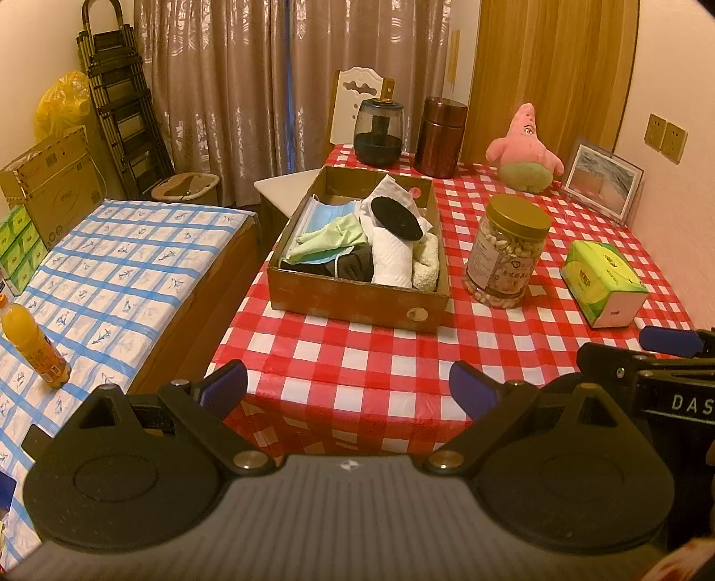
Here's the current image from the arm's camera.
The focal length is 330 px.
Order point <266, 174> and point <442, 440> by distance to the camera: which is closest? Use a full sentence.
Looking at point <266, 174> and point <442, 440>, the camera sits closer to point <442, 440>.
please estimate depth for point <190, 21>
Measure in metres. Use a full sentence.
Point <190, 21> sits 1.310 meters from the camera.
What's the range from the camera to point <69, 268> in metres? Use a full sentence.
The distance between the lens and point <69, 268> is 0.873 meters.
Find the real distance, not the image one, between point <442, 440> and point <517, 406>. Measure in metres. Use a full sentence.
The actual distance between point <442, 440> and point <517, 406> is close to 0.273 meters.
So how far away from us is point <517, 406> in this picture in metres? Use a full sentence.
The distance from the camera to point <517, 406> comes out to 0.077 meters.
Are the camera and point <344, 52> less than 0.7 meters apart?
nope
